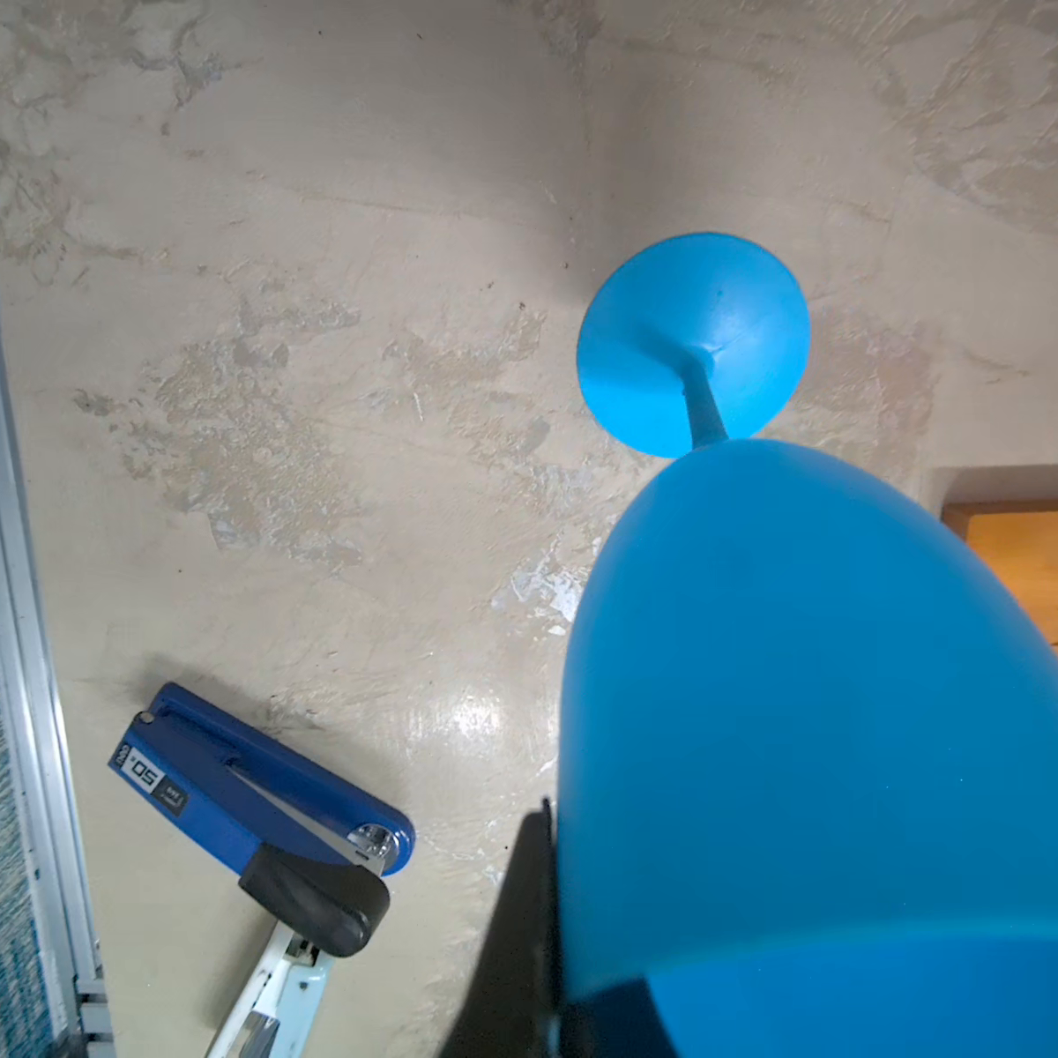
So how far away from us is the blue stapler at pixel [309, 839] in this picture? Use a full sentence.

The camera sees the blue stapler at pixel [309, 839] at a depth of 0.285m.

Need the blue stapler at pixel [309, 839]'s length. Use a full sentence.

Judging from the image, the blue stapler at pixel [309, 839] is about 0.143m long.

